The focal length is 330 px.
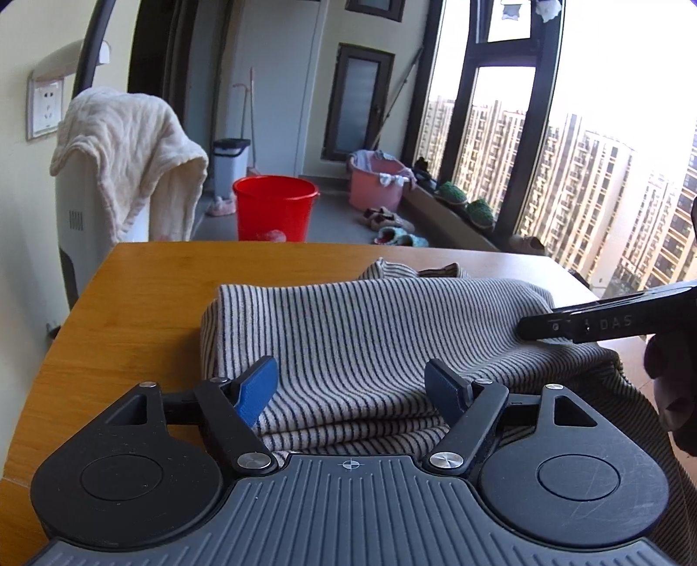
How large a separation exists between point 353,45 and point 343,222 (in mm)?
1431

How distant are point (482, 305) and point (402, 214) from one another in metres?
1.953

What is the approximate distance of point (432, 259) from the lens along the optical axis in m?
0.357

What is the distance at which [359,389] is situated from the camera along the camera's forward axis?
147mm

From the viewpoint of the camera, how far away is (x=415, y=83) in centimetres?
217.6

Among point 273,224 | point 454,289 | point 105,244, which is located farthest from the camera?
point 273,224

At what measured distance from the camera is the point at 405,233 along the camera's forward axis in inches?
67.78

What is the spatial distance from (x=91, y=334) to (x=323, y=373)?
0.170 meters

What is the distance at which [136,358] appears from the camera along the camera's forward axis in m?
0.169

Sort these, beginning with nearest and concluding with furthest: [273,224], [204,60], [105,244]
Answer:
[105,244] → [273,224] → [204,60]

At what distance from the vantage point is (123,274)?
23.7cm

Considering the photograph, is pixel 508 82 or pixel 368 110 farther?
pixel 368 110

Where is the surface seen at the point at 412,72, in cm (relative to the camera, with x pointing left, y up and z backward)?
(-49.7, 168.0, -212.7)

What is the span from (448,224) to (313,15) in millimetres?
1807

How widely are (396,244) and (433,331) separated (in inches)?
58.29

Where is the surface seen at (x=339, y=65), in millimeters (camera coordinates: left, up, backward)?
(76, 1650, -2031)

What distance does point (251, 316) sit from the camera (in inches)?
6.04

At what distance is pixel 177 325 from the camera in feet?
0.665

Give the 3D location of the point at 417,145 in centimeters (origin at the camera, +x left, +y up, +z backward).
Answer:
(-53.0, 111.2, -235.4)

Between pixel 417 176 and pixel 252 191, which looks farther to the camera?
pixel 417 176

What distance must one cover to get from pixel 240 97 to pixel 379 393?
2405 millimetres

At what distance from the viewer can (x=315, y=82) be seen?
2066 millimetres

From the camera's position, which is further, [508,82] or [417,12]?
[417,12]
